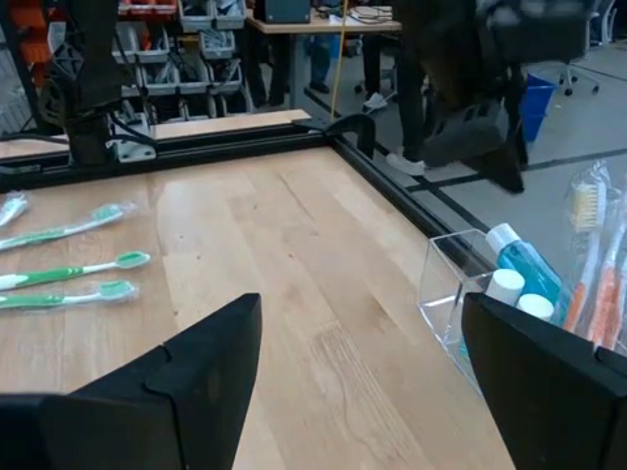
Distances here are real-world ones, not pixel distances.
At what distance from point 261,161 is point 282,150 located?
4.5 centimetres

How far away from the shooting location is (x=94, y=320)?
0.387 meters

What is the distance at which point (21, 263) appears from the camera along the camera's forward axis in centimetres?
45.0

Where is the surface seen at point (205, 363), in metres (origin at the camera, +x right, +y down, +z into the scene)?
(-0.017, 0.021, 0.068)

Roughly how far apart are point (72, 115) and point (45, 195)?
0.368 feet

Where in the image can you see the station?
[490, 294]

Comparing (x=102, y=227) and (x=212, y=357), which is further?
(x=102, y=227)

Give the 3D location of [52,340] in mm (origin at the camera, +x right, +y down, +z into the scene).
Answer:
(-228, 92, 368)

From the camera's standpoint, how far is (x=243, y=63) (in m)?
2.185

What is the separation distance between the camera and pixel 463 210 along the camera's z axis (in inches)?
85.39

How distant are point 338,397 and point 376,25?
223.2cm

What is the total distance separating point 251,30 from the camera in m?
2.277

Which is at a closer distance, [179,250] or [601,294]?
[601,294]

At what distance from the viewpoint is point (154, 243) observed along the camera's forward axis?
1.592 ft

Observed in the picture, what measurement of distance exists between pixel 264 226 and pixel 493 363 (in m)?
0.442

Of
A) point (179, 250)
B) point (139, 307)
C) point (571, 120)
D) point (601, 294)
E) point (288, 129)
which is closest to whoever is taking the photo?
point (601, 294)

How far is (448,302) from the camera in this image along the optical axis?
1.382ft

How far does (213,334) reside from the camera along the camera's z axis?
3.11 inches
